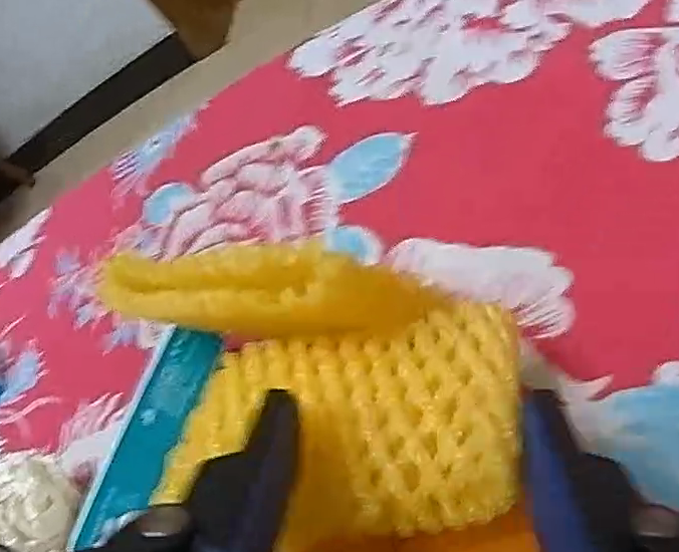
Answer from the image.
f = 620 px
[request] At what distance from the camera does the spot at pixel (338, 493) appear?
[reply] Approx. 11.6 centimetres
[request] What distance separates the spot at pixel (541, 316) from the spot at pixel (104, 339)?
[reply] Approx. 21.1 centimetres
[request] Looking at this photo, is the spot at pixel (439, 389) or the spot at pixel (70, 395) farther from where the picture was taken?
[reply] The spot at pixel (70, 395)
